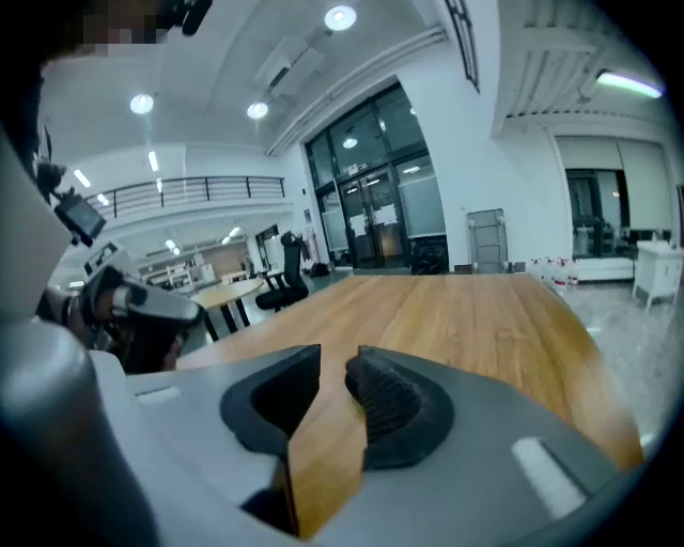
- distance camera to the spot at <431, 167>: 266.5 cm
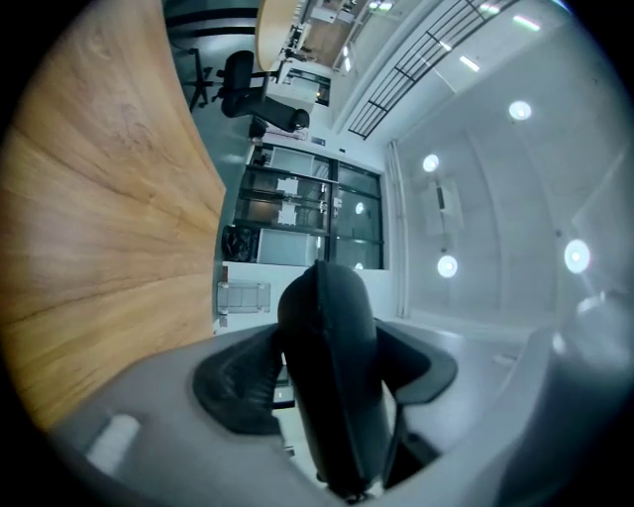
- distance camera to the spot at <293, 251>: 367.5 cm
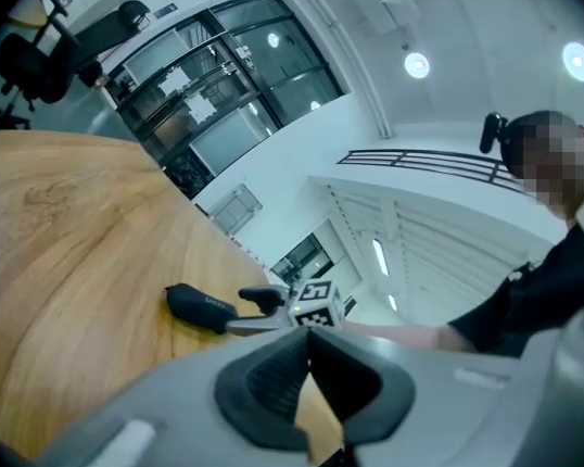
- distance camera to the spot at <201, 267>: 44.0 cm
